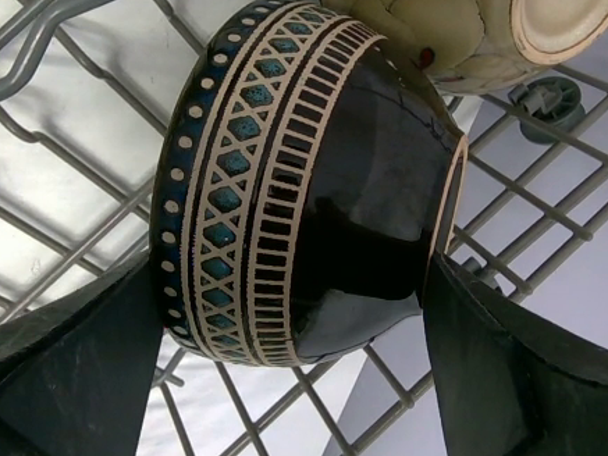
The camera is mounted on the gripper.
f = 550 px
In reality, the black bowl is 7 centimetres wide.
